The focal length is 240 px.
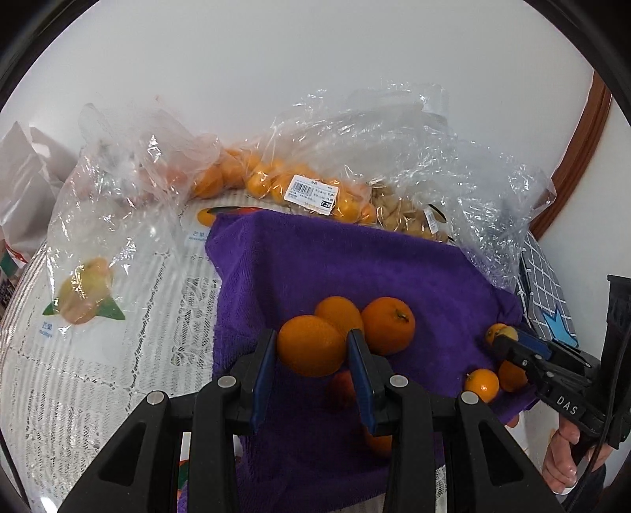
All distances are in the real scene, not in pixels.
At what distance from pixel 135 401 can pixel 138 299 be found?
0.256ft

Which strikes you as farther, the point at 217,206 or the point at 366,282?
the point at 217,206

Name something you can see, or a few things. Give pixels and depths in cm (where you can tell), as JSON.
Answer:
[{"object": "purple towel", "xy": [316, 272], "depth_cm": 21.2}, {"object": "white bag", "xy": [24, 185]}]

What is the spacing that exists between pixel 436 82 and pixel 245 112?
0.296m

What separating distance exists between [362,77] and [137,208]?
32.2 cm

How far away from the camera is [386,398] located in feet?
0.246

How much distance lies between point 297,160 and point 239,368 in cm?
26.4

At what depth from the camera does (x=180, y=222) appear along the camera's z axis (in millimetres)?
213

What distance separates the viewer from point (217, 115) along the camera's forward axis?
27.0cm

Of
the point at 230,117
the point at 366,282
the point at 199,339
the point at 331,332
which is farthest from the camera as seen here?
the point at 230,117

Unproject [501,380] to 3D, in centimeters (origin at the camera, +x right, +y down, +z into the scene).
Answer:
(19.3, 10.8, 17.3)

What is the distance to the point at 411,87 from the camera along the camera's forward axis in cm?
19.3

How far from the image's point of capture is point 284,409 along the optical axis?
12.7 cm

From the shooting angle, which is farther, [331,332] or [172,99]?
[172,99]

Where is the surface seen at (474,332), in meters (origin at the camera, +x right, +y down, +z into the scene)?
(0.175, 0.063, 0.215)

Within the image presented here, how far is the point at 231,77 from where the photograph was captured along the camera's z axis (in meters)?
0.232

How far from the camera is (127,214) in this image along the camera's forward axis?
16.1 centimetres

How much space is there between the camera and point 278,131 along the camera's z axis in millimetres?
269
